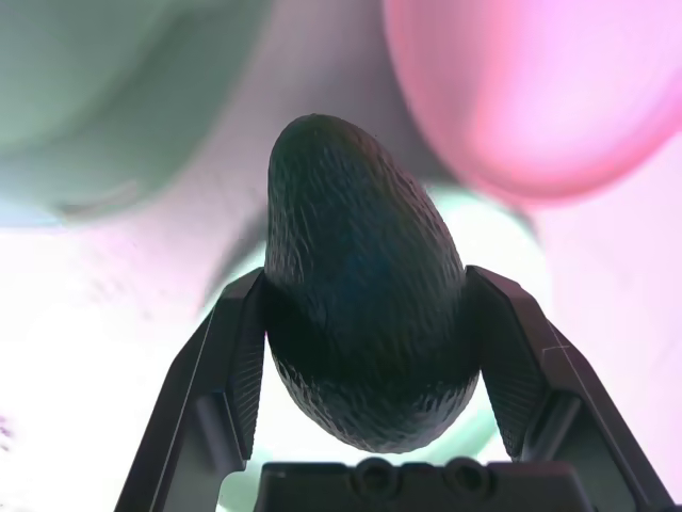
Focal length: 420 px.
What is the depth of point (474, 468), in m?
0.060
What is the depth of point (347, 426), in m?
0.099
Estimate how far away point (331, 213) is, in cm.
9.5
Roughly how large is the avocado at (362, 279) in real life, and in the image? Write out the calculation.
True size ≈ 8.4 cm
Edge pixels: (339, 118), (387, 453)
Apparent size = √((387 - 339)² + (453 - 118)²) = 338 px
